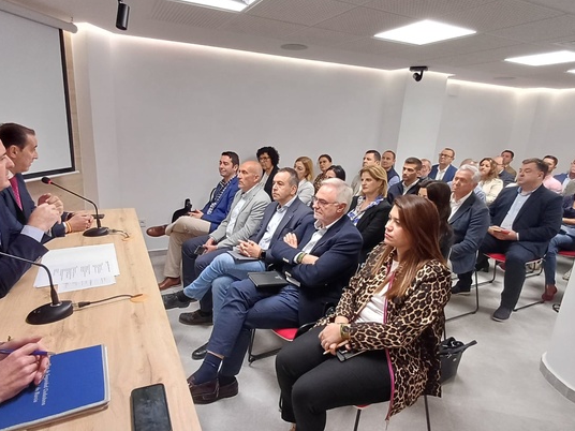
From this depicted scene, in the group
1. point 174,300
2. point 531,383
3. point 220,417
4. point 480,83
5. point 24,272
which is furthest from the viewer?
point 480,83

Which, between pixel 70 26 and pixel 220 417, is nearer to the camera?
pixel 220 417

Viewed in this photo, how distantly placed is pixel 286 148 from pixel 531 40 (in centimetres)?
288

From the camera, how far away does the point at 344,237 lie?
1.91 meters

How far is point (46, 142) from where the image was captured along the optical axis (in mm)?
3109

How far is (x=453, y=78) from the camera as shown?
6.15 meters

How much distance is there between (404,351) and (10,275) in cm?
160

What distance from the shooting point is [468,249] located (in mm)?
2912

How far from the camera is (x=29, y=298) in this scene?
4.10 feet

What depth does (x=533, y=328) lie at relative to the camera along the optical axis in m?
3.01

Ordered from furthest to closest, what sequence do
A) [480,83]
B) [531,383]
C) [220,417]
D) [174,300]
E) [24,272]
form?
1. [480,83]
2. [174,300]
3. [531,383]
4. [220,417]
5. [24,272]

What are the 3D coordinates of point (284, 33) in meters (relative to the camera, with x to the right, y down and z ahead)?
(-0.04, -1.78, 3.39)

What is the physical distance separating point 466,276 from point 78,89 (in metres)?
4.42

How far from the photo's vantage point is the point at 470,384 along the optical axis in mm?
2240

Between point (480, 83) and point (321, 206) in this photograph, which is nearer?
point (321, 206)

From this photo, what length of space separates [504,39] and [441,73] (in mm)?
2126

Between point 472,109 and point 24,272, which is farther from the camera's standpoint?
point 472,109

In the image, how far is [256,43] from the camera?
385 centimetres

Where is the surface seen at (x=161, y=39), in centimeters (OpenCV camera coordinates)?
(-146, -202, 384)

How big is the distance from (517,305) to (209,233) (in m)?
3.03

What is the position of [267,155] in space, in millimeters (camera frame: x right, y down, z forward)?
(-260, -727, 4190)

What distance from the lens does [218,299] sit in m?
2.24

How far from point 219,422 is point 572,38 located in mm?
4210
